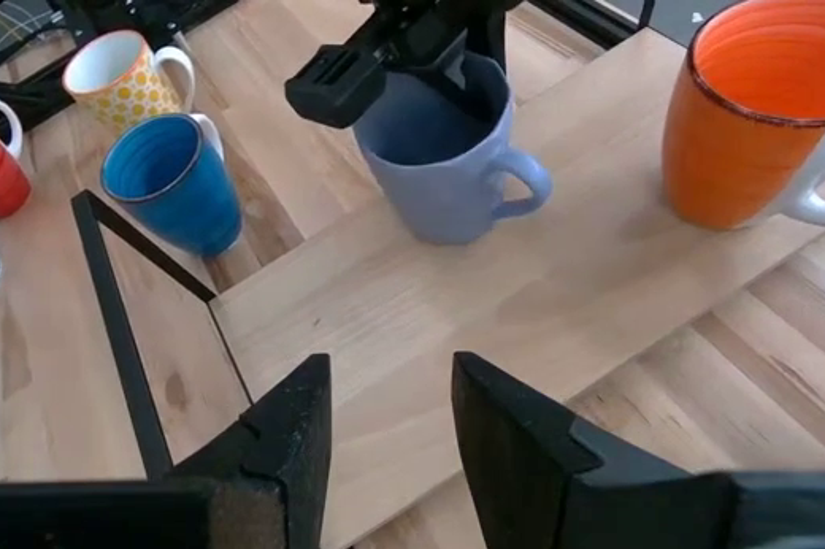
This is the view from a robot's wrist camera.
The axial distance from the jaws to the light blue ceramic mug @ (413,132) is 23.2 cm.
The up/down move of the end effector in its own frame that lines it up with the light blue ceramic mug @ (413,132) is 3.5 cm up.
Depth-wise, along the approach, the dark blue mug @ (188,184) lies in front of the fingers by 28.6 cm.
The along-axis distance from the fingertips to the orange-rimmed mug @ (755,121) works out to 13.9 cm.
The left-right offset of the orange-rimmed mug @ (755,121) with respect to the end effector is 16.8 cm to the right.
To bring the tool in line with the light blue ceramic mug @ (413,132), nudge it right.
